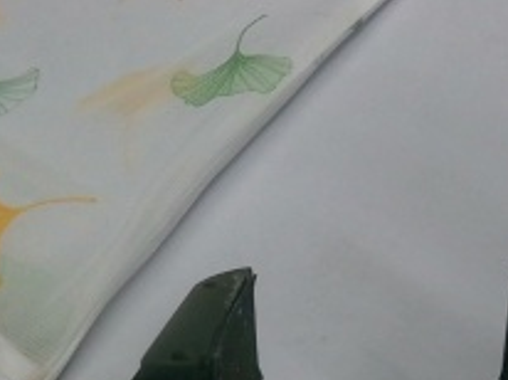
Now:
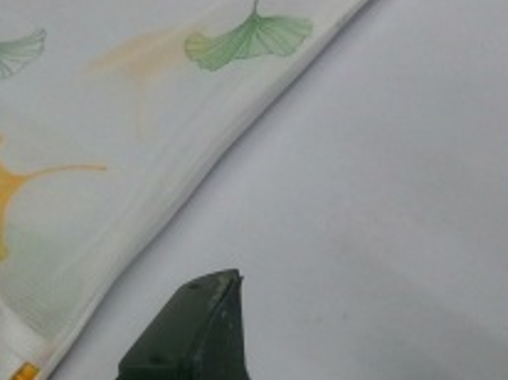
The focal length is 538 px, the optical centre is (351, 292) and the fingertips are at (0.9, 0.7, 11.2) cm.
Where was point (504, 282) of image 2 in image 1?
[489, 288]
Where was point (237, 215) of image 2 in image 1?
[222, 243]
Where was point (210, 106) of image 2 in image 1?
[195, 140]
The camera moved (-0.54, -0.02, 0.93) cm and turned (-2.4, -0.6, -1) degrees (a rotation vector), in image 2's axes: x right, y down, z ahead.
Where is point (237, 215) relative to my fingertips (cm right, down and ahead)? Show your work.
In image 1: (222, 243)
Lens distortion: small
With the camera's turn undone = (222, 243) rotated by (2.4, 0.6, 1) degrees = (228, 218)
Disparity in x = 228 − 237 = -9 px, too small to triangulate
Depth by eye ≈ 18.4 cm
Right of the camera = (x − centre x) × depth / focal length = (237 − 351) × 18.4 / 538 = -3.9 cm
Down from the camera = (y − centre y) × depth / focal length = (215 − 292) × 18.4 / 538 = -2.6 cm
From the fingertips = (right, down, depth) − fingertips = (-3.9, -2.6, 18.4) − (0.9, 0.7, 11.2) = (-4.8, -3.3, 7.2) cm
If I closed now, would that point be between the fingertips? no
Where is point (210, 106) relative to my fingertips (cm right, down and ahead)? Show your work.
In image 1: (195, 140)
Lens distortion: small
With the camera's turn undone = (195, 140) rotated by (2.4, 0.6, 1) degrees = (202, 113)
Disparity in x = 202 − 210 = -8 px, too small to triangulate
Depth by eye ≈ 20.7 cm
Right of the camera = (x − centre x) × depth / focal length = (210 − 351) × 20.7 / 538 = -5.4 cm
Down from the camera = (y − centre y) × depth / focal length = (106 − 292) × 20.7 / 538 = -7.2 cm
From the fingertips = (right, down, depth) − fingertips = (-5.4, -7.2, 20.7) − (0.9, 0.7, 11.2) = (-6.3, -7.9, 9.5) cm
If I closed now, would that point be between the fingertips? no
